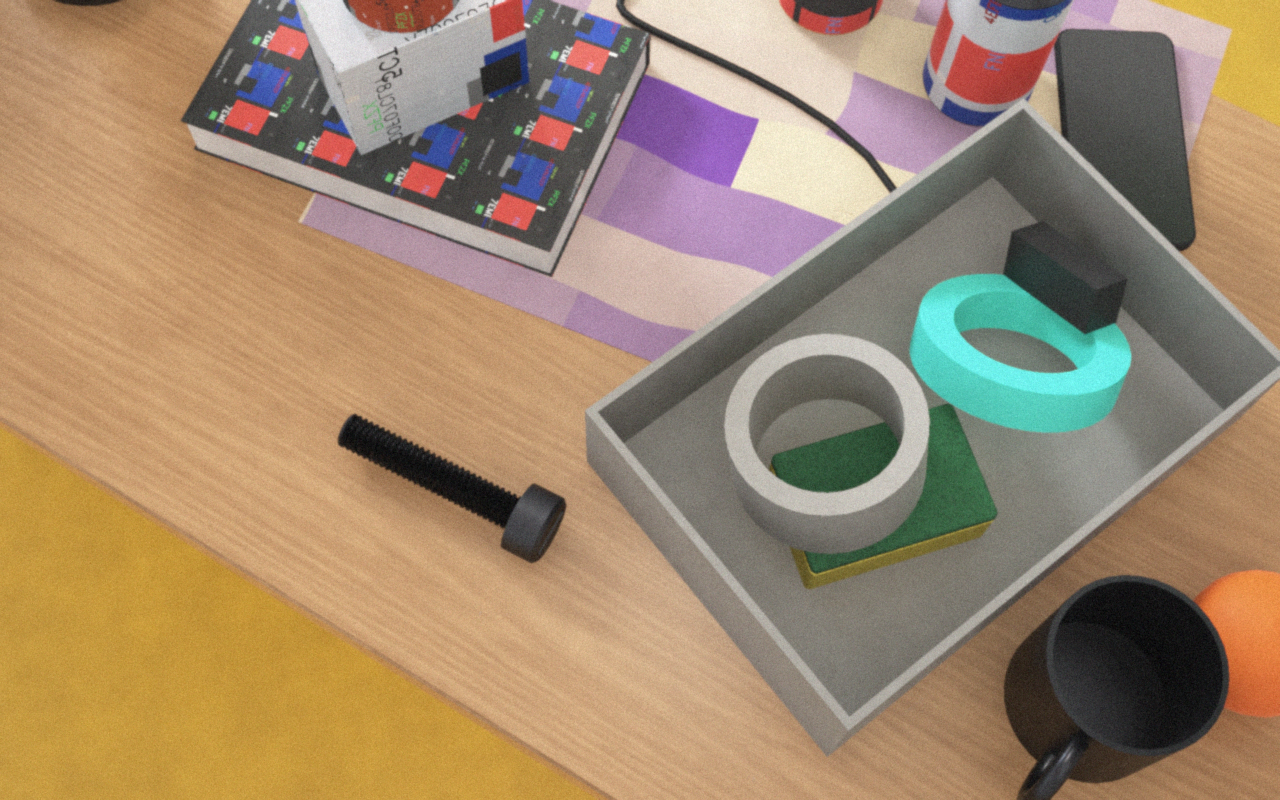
The distance separating pixel column 644, row 43 and the book @ column 449, row 168 is roughly 13.9 cm.
From the bolt @ column 462, row 487 to the mug @ column 1114, row 682 it is 35.1 cm.
The picture puts pixel column 998, row 277 at a depth of 85.1 cm.
